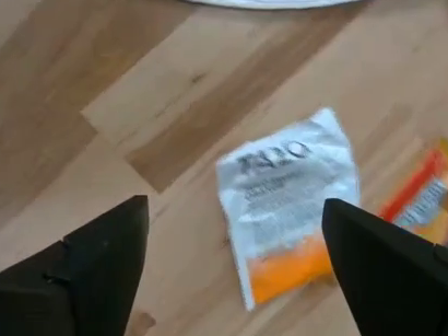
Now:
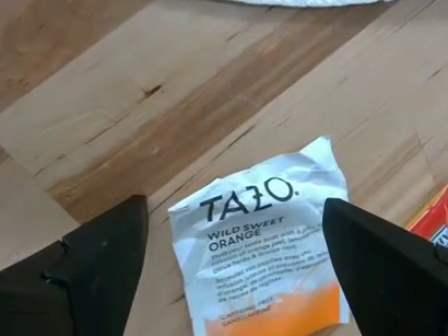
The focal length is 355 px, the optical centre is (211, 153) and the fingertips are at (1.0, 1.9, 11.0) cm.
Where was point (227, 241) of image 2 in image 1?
[258, 191]
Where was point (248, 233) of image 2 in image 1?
[274, 185]
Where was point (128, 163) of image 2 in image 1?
[182, 134]
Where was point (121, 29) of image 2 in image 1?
[173, 35]
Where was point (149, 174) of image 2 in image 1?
[198, 141]
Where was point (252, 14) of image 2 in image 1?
[266, 17]
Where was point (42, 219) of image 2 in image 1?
[122, 179]
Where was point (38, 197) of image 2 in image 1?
[119, 163]
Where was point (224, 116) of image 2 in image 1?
[251, 94]
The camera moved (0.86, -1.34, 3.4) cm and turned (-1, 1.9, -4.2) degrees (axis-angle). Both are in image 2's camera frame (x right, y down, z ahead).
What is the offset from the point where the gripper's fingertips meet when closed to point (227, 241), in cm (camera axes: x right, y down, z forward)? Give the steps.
Same point in image 1: (258, 191)
Lens distortion: small
Corrected for the turn = (258, 191) rotated by (1, -1.9, 4.2) degrees = (243, 188)
Shift in y = 188 - 241 = -53 px
Pixels from centre = 188 - 153 = 35 px
Depth = (focal length * move down - pixels from centre * move ahead) / shift = (355 * (-1.34) - 35 * 3.4) / (-53) = (-475.7 - 119) / (-53) = -594.7 / (-53) = 11.2 cm
Right of the camera = (x - centre x) * depth / focal length = (227 - 211) * 11.2 / 355 = 0.5 cm
Down from the camera = (y - centre y) * depth / focal length = (241 - 153) * 11.2 / 355 = 2.8 cm
Offset = (right, down, depth) - fingertips = (0.5, 2.8, 11.2) - (1.0, 1.9, 11.0) = (-0.5, 0.9, 0.2) cm
If I closed now, would that point be between the fingertips? yes
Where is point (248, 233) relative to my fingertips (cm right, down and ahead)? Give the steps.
Same point in image 1: (274, 185)
Lens distortion: small
Corrected for the turn = (274, 185) rotated by (1, -1.9, 4.2) degrees = (260, 183)
Shift in y = 183 - 233 = -50 px
Pixels from centre = 183 - 153 = 30 px
Depth = (focal length * move down - pixels from centre * move ahead) / shift = (355 * (-1.34) - 30 * 3.4) / (-50) = (-475.7 - 102) / (-50) = -577.7 / (-50) = 11.6 cm
Right of the camera = (x - centre x) * depth / focal length = (248 - 211) * 11.6 / 355 = 1.2 cm
Down from the camera = (y - centre y) * depth / focal length = (233 - 153) * 11.6 / 355 = 2.6 cm
Offset = (right, down, depth) - fingertips = (1.2, 2.6, 11.6) - (1.0, 1.9, 11.0) = (0.2, 0.7, 0.6) cm
If I closed now, would that point be between the fingertips? yes
